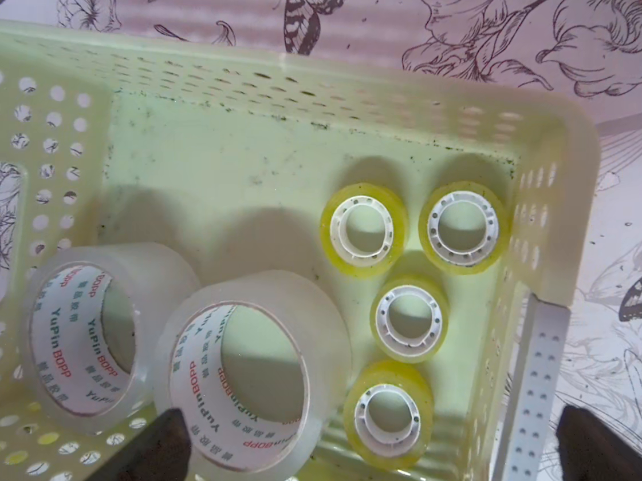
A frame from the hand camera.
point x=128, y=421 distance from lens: 10.4 in
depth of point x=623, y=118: 6.9 in
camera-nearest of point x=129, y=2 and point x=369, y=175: point x=369, y=175
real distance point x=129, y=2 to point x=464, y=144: 9.6 in
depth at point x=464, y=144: 7.9 in
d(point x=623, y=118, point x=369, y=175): 5.4 in
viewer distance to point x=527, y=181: 6.5 in
